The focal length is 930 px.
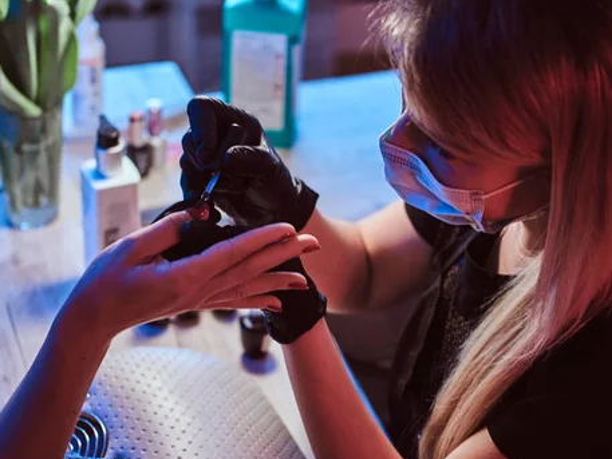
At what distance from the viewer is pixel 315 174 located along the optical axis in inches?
50.1

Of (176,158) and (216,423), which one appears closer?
(216,423)

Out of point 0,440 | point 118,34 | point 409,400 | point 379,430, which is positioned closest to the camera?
point 0,440

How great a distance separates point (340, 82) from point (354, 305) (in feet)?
1.75

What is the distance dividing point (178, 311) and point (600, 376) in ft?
1.11

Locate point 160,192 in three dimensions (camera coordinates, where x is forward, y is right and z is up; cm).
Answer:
(121, -19, 5)

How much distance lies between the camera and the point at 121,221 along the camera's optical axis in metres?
1.03

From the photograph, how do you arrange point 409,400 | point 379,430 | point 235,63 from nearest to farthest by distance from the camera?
1. point 379,430
2. point 409,400
3. point 235,63

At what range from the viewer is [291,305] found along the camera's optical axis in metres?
0.78

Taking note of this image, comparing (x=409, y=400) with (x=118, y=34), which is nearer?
(x=409, y=400)

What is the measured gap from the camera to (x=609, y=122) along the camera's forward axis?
2.20ft

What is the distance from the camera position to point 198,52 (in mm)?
2213

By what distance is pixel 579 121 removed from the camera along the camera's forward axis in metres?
0.68

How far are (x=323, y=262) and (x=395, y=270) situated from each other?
0.34 feet

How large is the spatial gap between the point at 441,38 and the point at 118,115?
29.4 inches

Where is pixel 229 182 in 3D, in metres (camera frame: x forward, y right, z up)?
(0.84, -0.07, 0.04)

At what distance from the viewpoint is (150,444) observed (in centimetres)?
80

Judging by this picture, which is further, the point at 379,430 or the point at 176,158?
the point at 176,158

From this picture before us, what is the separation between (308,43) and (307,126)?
983 mm

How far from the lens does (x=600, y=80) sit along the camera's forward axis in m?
0.66

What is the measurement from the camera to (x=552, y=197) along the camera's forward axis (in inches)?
28.0

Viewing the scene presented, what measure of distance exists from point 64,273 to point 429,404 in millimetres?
445

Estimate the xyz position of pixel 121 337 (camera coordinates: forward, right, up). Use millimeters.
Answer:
(991, -197, -116)
